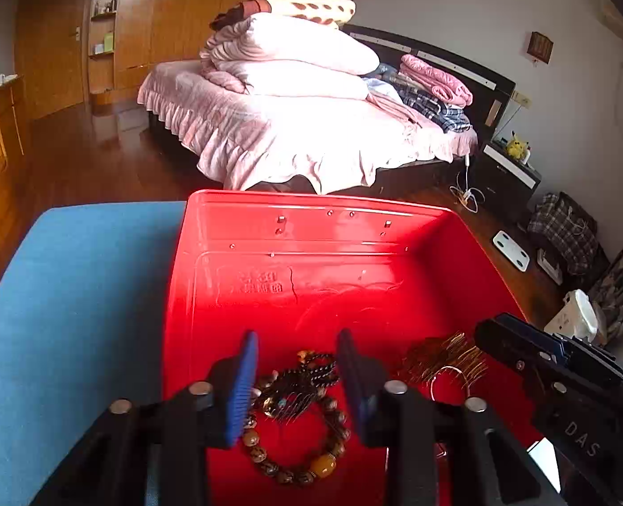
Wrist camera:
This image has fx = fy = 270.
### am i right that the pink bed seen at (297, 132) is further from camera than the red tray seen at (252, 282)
Yes.

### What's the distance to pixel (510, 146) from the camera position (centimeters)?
Approximately 147.7 centimeters.

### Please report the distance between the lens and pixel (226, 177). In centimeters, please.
81.0 centimeters.

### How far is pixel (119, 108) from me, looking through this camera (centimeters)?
I'd say 206.3 centimeters.

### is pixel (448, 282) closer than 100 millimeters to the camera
No.

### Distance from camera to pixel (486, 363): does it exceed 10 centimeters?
Yes.

